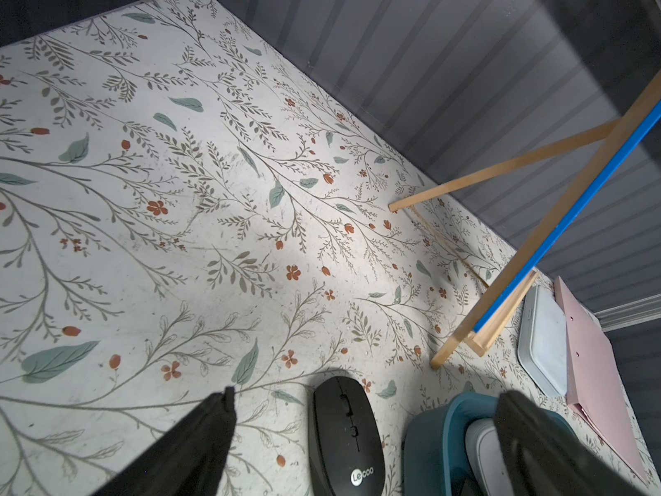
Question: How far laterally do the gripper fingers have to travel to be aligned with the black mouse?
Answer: 0.5 inches to the left.

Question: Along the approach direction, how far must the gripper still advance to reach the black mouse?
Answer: 2.8 inches.

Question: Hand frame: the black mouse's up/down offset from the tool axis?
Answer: 5.2 inches down.

